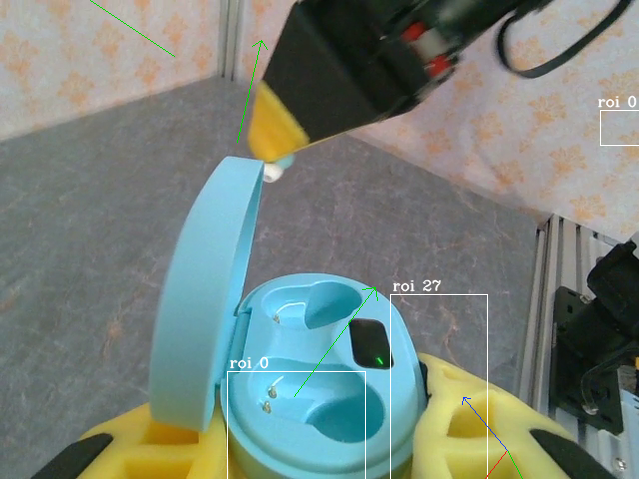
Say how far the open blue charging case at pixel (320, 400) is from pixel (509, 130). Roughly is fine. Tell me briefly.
Somewhere around 72 cm.
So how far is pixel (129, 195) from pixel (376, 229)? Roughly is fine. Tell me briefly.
Around 33 cm, point to point.
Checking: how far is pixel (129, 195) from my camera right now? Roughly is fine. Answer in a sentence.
That's 50 cm.
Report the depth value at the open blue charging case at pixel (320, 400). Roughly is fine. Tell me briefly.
Roughly 8 cm from the viewpoint.
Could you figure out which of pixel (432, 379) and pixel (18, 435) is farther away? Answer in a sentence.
Pixel (18, 435) lies farther out.
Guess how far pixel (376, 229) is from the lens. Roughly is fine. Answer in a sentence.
It's about 56 cm away.
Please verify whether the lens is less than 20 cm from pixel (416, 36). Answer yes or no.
yes
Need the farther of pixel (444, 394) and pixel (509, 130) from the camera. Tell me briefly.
Pixel (509, 130).
